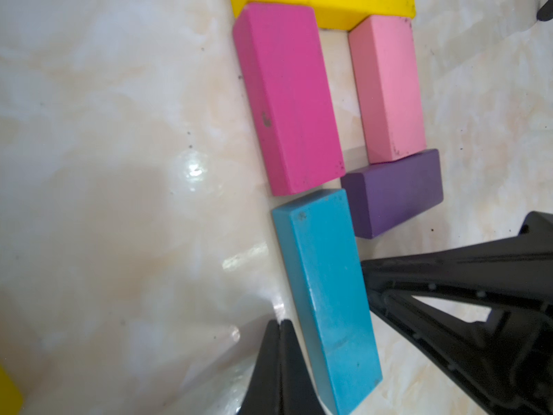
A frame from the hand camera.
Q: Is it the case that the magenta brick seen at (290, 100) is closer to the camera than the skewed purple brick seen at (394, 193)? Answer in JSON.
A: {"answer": true}
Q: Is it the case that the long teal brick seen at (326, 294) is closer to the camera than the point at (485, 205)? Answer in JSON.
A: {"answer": true}
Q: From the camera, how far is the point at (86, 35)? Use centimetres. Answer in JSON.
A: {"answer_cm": 6.6}
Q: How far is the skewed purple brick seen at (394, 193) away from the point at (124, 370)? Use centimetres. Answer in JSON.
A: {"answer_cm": 12.0}
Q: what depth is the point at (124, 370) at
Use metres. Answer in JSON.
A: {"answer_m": 0.074}
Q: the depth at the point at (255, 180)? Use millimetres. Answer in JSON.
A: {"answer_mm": 91}
